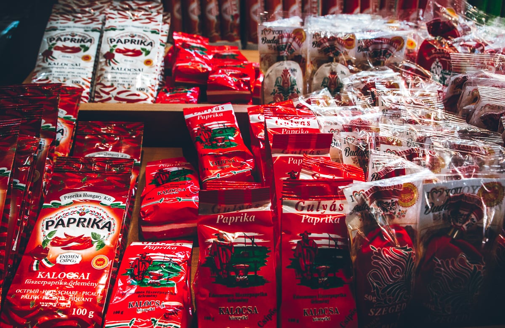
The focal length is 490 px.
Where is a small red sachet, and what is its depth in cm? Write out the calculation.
Position in the image: (235, 260)
Endpoints: (235, 189), (237, 327)
Size in the image = √((237 − 235)² + (327 − 189)²) = 138 px
True size ≈ 13.0 cm
Distance = focal length × true size ÷ size in the image = 490 × 13.0 ÷ 138 = 46.2 cm
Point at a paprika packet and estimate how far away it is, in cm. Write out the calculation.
Position in the image: (113, 148)
Endpoints: (104, 122), (120, 256)
Size in the image = √((120 − 104)² + (256 − 122)²) = 135 px
True size ≈ 18.3 cm
Distance = focal length × true size ÷ size in the image = 490 × 18.3 ÷ 135 = 66.4 cm
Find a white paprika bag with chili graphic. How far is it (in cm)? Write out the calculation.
Position in the image: (129, 57)
Endpoints: (121, 101), (138, 10)
Size in the image = √((138 − 121)² + (101 − 10)²) = 93 px
True size ≈ 14.9 cm
Distance = focal length × true size ÷ size in the image = 490 × 14.9 ÷ 93 = 78.5 cm
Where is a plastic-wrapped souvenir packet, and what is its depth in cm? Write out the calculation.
Position in the image: (281, 58)
Endpoints: (281, 101), (282, 19)
Size in the image = √((282 − 281)² + (101 − 19)²) = 82 px
True size ≈ 11.7 cm
Distance = focal length × true size ÷ size in the image = 490 × 11.7 ÷ 82 = 69.9 cm
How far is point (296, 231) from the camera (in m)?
0.460
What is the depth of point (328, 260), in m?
0.459
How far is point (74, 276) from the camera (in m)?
0.495
